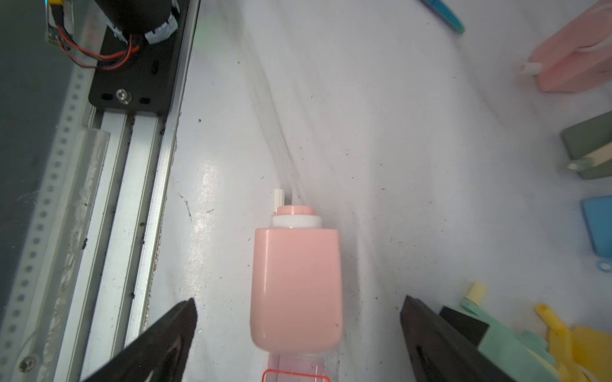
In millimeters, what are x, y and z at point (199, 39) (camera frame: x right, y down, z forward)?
(-104, -152, 230)

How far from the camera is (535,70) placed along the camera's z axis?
9.87 inches

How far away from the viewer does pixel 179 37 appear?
8.63 inches

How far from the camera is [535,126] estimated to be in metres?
0.247

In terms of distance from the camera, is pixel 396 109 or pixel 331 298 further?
pixel 396 109

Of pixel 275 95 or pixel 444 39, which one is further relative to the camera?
pixel 444 39

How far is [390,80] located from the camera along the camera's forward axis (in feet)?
0.791

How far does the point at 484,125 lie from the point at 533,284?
16.0 centimetres

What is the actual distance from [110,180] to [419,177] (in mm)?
300

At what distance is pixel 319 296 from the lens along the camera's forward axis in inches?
4.75

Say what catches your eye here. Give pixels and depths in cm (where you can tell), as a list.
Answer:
- clear pink tray [297,365]
- pink pencil sharpener [296,281]: 12.1 cm

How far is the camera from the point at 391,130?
0.753 ft

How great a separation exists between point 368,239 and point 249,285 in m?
0.117

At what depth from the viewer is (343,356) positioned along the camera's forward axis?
0.185 m

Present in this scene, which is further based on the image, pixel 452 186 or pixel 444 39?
pixel 444 39

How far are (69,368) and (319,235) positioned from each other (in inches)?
8.69

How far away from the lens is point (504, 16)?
276 mm

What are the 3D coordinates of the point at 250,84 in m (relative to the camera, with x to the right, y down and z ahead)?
(-0.049, -0.104, 0.225)
